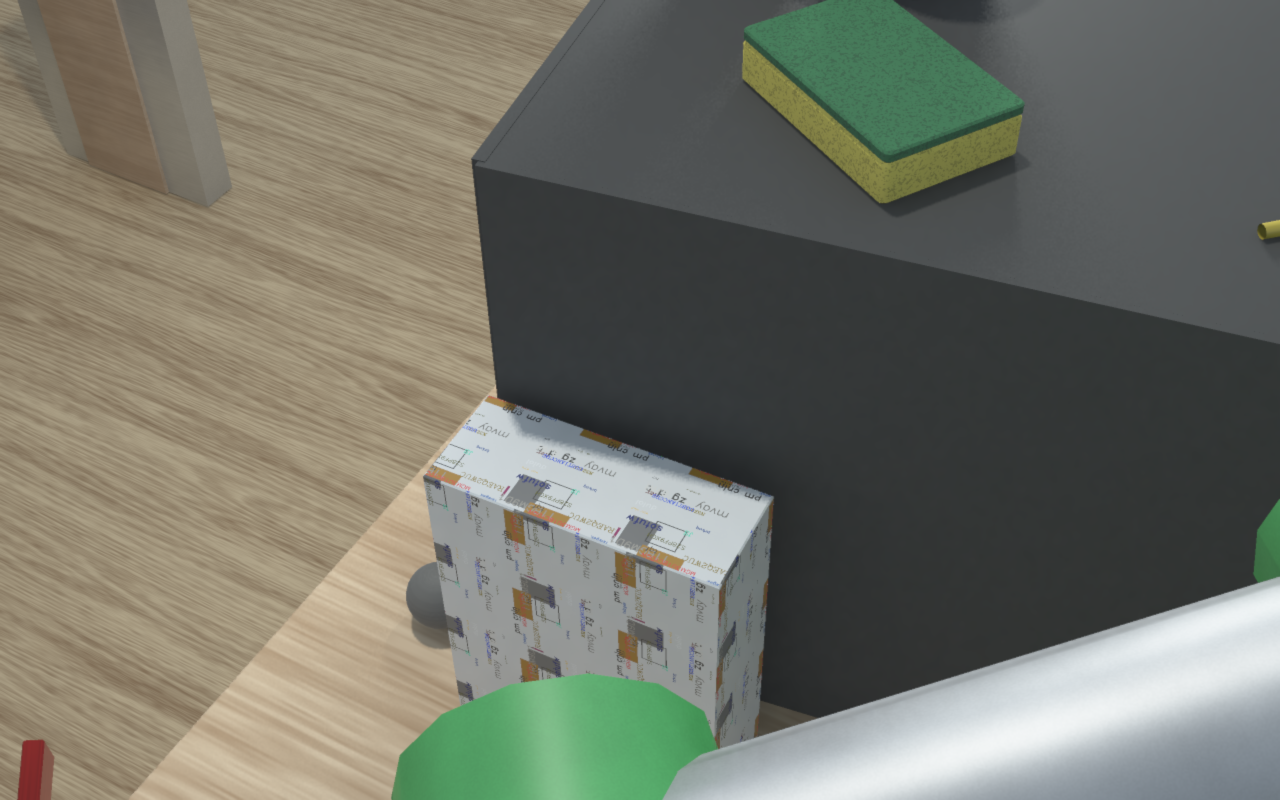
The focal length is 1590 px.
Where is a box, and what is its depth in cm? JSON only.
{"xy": [598, 565], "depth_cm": 74.1}
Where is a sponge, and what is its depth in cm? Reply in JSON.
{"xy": [881, 94], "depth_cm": 69.1}
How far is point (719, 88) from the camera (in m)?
0.746
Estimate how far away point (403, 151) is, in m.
2.700
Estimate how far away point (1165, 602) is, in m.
0.735
